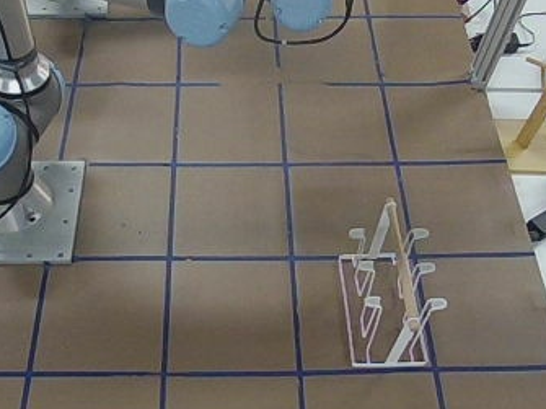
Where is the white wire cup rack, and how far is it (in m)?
(387, 312), 1.107 m
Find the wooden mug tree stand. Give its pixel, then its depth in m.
(532, 144), 1.399 m
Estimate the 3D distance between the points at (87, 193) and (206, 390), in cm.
50.1
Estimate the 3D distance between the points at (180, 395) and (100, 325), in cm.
20.4
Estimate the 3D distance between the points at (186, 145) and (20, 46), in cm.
41.7
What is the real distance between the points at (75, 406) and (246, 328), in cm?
33.1
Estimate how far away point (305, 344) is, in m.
1.087
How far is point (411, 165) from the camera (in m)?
1.294
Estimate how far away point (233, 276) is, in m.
1.158
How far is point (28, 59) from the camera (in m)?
1.032
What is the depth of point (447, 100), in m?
1.390
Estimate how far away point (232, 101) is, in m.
1.390
